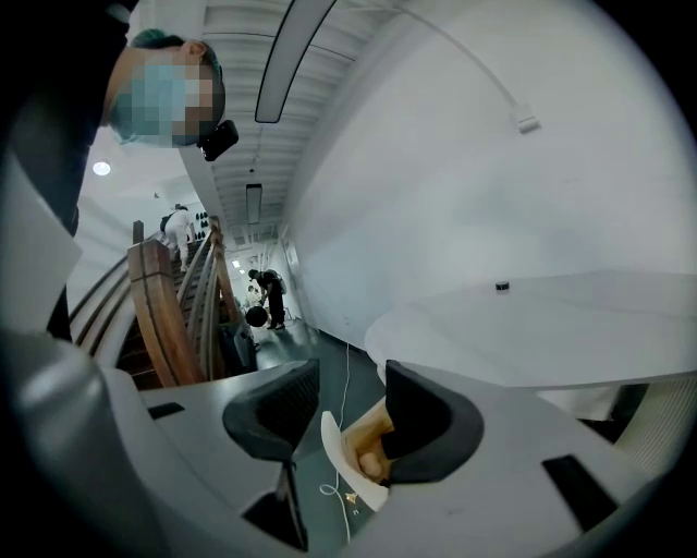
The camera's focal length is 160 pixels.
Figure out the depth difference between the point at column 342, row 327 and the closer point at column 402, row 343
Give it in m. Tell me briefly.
Close to 1.60 m.

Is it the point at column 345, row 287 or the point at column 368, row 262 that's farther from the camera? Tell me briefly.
The point at column 345, row 287 is more distant.

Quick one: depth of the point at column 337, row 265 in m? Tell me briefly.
Its depth is about 1.69 m.

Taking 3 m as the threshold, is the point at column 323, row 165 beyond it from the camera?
no

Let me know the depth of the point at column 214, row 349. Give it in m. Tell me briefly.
The point at column 214, row 349 sits about 1.14 m away.

